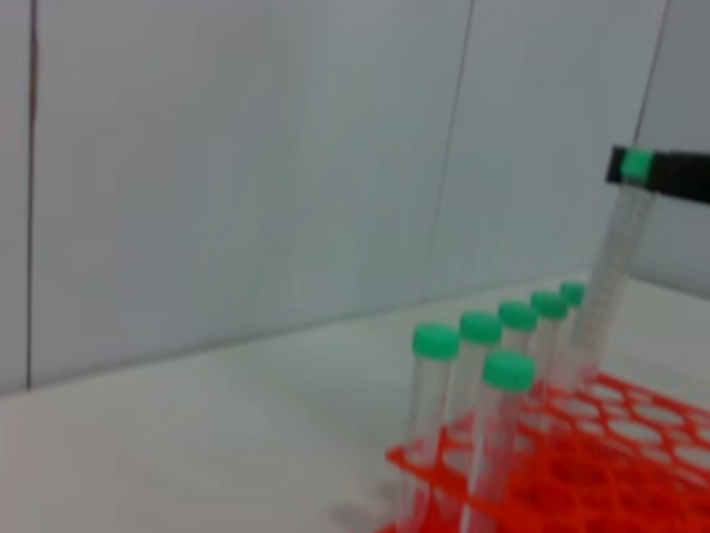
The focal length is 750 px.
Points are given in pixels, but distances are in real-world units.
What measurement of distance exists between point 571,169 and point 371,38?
0.372 meters

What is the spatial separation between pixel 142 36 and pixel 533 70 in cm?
43.4

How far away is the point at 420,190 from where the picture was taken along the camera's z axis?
2.302ft

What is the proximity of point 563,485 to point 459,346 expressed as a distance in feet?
0.258

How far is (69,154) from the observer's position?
46.0 centimetres

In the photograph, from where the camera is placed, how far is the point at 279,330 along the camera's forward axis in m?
0.627

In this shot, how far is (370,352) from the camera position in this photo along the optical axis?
616mm

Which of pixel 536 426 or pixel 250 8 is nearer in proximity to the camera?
pixel 536 426

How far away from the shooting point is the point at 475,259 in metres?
0.800

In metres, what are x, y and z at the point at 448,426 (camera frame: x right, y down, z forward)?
(0.046, 0.079, 0.370)

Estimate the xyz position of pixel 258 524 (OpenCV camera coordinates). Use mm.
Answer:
(-48, 129, 374)

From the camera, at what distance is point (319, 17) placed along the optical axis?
1.838ft

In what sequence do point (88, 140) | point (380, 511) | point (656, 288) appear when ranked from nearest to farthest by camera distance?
point (380, 511)
point (88, 140)
point (656, 288)

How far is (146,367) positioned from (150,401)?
0.053m

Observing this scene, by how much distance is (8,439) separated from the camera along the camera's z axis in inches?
16.46

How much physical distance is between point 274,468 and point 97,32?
0.276 m

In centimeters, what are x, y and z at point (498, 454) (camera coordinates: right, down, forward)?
(6.1, 8.0, 31.8)

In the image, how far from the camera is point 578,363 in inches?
17.13

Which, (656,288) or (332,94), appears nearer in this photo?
(332,94)

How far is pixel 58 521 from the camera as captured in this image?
1.172ft

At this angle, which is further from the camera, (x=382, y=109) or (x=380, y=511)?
(x=382, y=109)

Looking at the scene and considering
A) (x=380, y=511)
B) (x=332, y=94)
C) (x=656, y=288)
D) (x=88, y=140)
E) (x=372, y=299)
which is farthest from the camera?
(x=656, y=288)

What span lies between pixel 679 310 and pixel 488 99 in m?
0.350
